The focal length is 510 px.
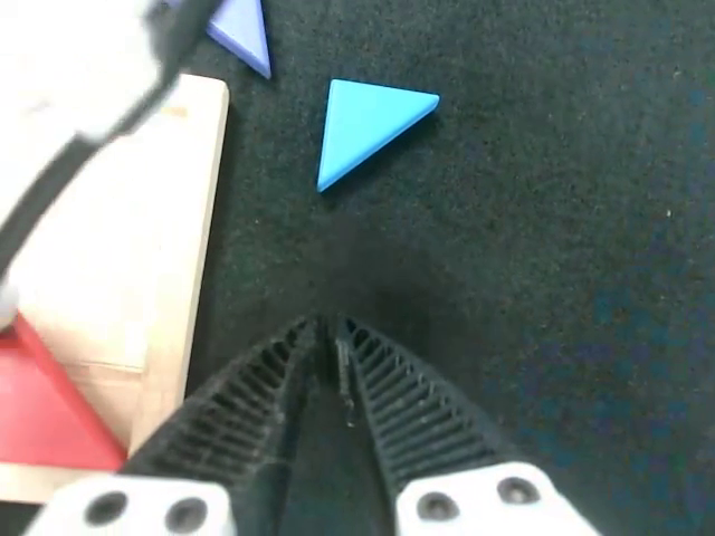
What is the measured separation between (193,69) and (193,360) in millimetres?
87

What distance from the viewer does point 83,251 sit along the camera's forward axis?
14.6 centimetres

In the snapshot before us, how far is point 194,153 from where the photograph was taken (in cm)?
15.1

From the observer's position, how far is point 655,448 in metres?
0.159

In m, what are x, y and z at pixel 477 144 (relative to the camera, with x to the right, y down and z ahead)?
(0.041, -0.037, 0.164)

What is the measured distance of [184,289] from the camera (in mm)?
146

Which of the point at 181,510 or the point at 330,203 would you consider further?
the point at 330,203

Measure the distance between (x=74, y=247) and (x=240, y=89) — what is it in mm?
67

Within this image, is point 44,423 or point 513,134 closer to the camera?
point 44,423

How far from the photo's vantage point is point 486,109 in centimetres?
16.5

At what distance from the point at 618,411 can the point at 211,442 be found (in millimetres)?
129

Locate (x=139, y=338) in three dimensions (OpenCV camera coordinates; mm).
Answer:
(-61, 23, 146)

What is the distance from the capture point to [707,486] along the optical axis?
160 mm

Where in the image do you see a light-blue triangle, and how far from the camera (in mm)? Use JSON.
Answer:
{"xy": [370, 123], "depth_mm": 150}

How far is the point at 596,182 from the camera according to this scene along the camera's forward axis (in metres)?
0.167

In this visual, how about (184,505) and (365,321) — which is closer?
(184,505)

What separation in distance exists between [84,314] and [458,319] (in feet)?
0.359

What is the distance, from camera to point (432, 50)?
16.6 centimetres
